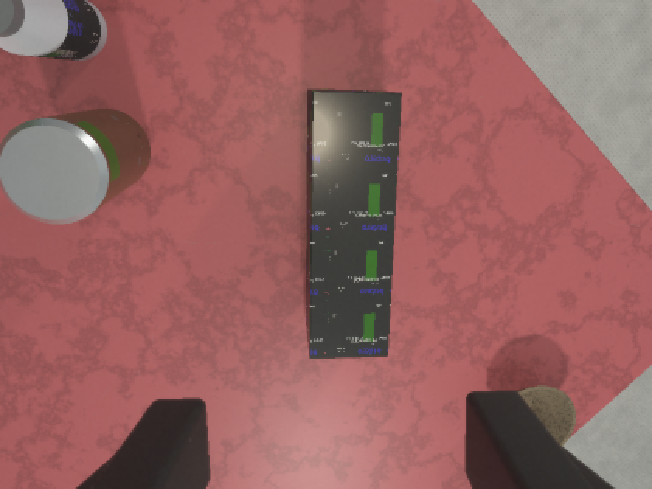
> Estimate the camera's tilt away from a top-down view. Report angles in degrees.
18°
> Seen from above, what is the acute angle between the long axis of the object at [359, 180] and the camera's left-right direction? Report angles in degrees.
89°
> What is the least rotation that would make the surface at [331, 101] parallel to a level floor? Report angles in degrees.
0°
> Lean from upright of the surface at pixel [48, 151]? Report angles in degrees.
90°
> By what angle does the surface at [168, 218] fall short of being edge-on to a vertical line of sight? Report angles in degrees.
90°
